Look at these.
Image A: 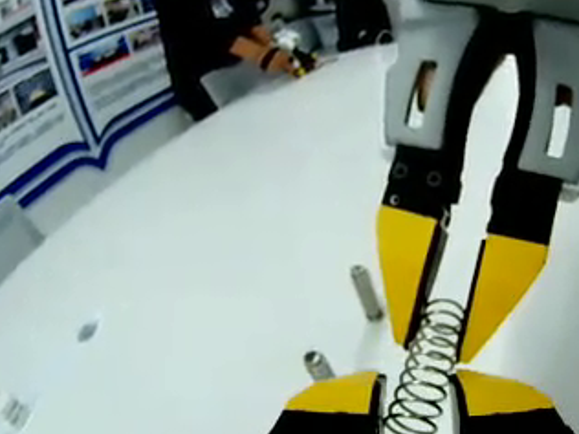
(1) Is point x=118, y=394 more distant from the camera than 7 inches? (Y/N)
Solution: Y.
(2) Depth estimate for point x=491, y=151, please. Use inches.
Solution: 19.5 inches.
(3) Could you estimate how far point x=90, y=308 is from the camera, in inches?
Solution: 21.1 inches.
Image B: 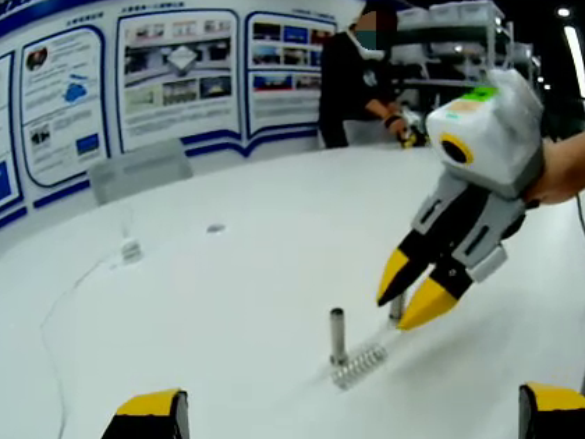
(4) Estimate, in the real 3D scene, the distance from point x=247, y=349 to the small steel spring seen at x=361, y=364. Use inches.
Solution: 4.4 inches.
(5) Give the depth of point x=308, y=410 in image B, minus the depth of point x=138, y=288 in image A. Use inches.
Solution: -13.2 inches.
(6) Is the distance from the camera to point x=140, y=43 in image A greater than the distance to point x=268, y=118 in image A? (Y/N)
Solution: Y.
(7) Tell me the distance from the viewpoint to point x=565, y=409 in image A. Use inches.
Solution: 7.3 inches.
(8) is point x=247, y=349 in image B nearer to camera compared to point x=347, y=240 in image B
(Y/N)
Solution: Y.
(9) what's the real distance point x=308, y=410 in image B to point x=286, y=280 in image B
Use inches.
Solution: 7.6 inches.
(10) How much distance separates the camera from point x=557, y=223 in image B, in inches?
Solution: 18.4 inches.
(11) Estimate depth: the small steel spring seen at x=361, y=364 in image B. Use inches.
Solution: 9.0 inches.
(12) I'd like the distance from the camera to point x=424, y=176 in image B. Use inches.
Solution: 33.4 inches.
